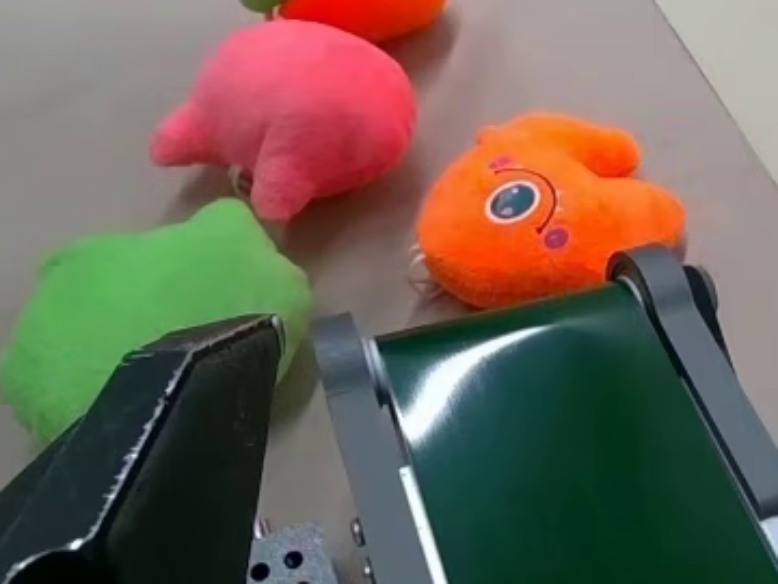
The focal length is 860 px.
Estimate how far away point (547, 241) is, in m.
0.302
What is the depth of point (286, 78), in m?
0.328
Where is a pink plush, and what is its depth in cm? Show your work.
Pixel: (301, 104)
Edges: (203, 72), (387, 167)
Size in pixels = √((387 - 203)² + (167 - 72)²) = 207 px
Physical size ≈ 8.2 cm
Depth = focal length × physical size / size in pixels = 860 × 8.2 / 207 = 34.1 cm
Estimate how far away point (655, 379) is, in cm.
24.8
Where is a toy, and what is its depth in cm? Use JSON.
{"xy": [113, 290], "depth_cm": 27.9}
